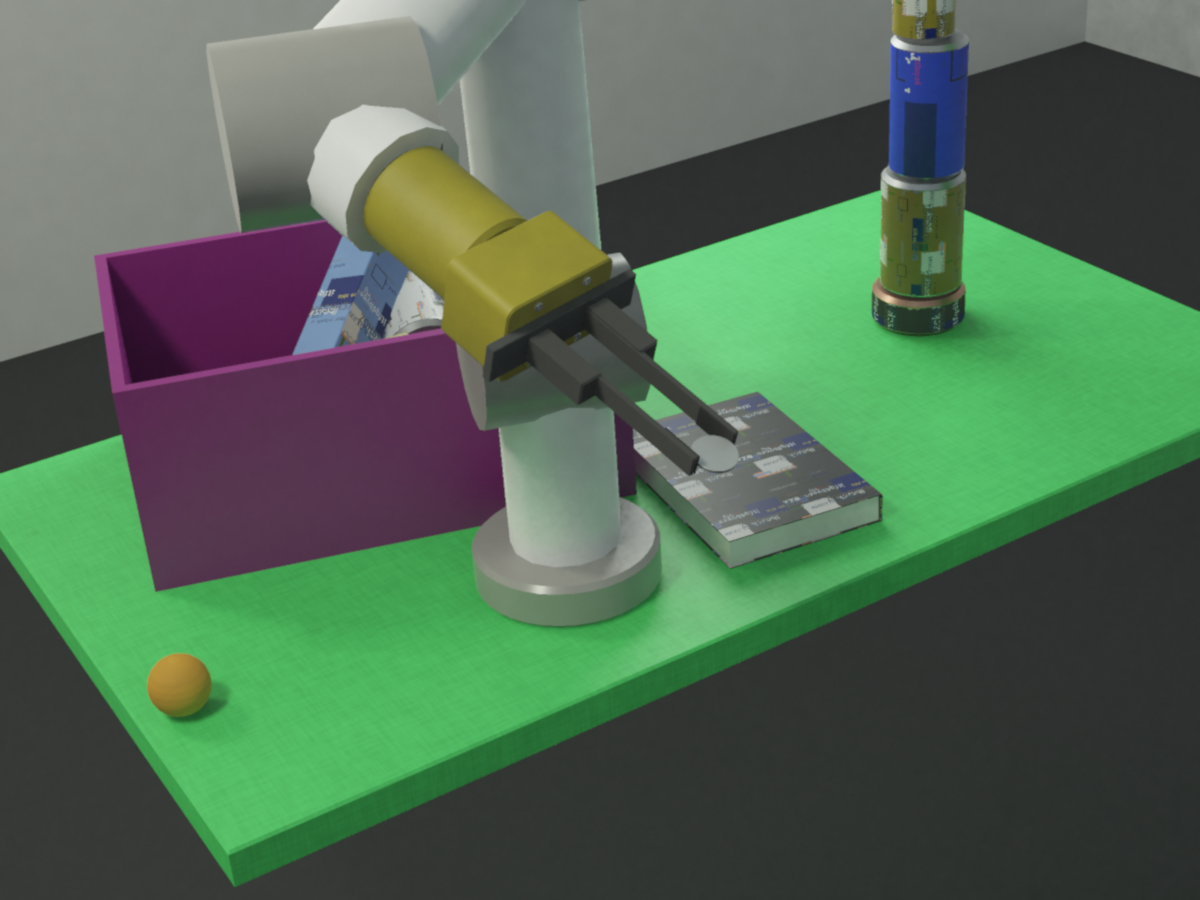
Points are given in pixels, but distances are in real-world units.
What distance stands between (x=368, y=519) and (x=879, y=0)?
351.0cm

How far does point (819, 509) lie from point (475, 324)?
51.0 centimetres

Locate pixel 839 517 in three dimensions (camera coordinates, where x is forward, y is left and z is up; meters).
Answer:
(1.419, -0.181, -0.051)

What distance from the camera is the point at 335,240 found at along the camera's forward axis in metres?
1.59

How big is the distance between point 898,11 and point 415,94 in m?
0.69

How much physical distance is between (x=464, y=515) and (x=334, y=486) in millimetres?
107

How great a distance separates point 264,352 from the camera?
5.314 feet

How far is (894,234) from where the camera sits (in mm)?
1668

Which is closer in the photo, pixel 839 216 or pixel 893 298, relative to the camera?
pixel 893 298

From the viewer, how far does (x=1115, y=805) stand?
2421 millimetres

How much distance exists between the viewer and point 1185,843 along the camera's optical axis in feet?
7.72

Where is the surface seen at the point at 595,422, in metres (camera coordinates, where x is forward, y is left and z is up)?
(1.300, 0.003, 0.019)

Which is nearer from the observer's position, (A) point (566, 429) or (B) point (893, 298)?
(A) point (566, 429)

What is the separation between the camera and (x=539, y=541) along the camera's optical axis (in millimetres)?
1339

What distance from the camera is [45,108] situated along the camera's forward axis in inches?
142.01

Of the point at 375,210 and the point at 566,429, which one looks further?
the point at 566,429

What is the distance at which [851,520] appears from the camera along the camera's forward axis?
1426 mm
